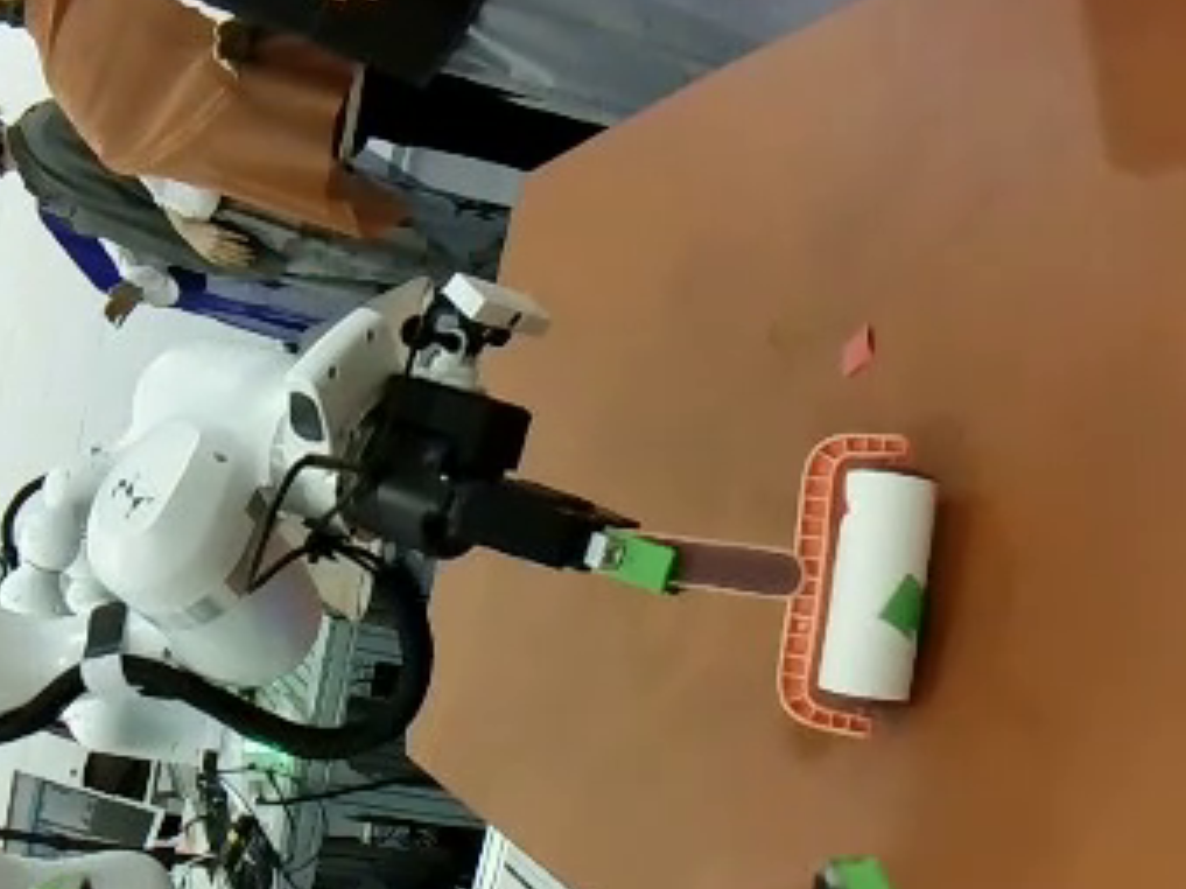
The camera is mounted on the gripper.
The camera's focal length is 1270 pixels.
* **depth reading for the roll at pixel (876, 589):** 55.3 cm
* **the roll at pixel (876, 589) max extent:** 10.4 cm
